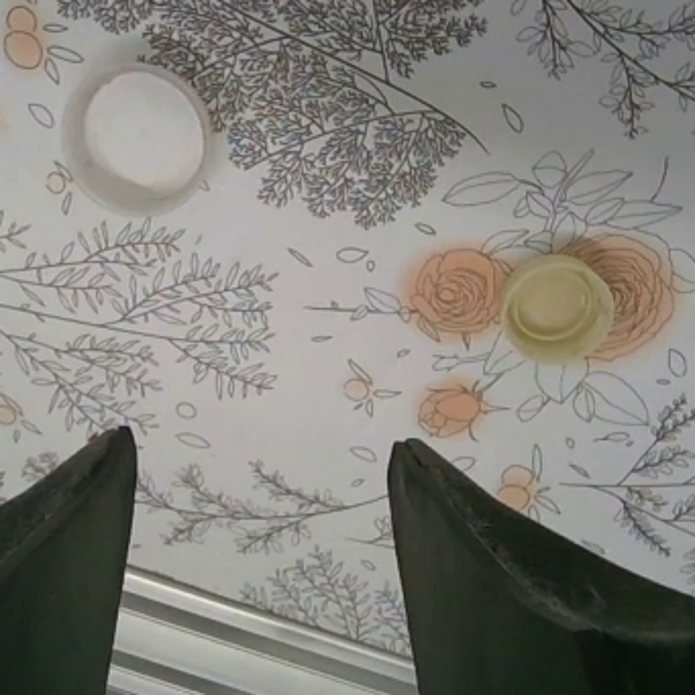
The gap from the gripper tips to the pale-yellow round cap seen at (555, 300) is around 119 millimetres.
Relative to the end effector, the white round plastic screw cap seen at (139, 131) falls on the left.
Along where the gripper points, the separation between its tips and the white round plastic screw cap seen at (139, 131) is 107 millimetres.
